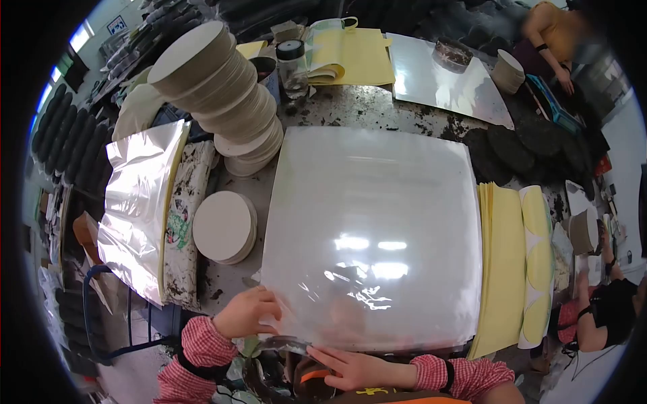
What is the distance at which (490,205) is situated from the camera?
1.445ft

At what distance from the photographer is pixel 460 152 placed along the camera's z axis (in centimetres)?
47.6

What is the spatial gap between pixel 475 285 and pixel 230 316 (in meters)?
0.522

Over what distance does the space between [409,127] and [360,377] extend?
1.981 feet

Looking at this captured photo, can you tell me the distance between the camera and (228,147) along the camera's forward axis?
1.301ft

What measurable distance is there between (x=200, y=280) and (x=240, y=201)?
24.8 cm

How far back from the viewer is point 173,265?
1.222 feet

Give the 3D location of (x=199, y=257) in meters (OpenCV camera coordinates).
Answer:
(-0.355, 0.120, 0.435)

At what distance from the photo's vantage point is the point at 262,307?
0.318 metres

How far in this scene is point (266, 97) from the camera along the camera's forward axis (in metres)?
0.377

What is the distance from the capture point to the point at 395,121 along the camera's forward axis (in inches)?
21.18

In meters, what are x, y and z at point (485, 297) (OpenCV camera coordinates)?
(0.371, 0.220, 0.397)

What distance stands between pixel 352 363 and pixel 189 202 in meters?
0.489

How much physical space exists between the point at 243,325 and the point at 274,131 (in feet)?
1.375

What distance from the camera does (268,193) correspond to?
46.9 cm

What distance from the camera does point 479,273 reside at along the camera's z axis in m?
0.399

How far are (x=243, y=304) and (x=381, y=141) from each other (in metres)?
0.474

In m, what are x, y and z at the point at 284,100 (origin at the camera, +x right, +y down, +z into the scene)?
(-0.169, -0.340, 0.563)
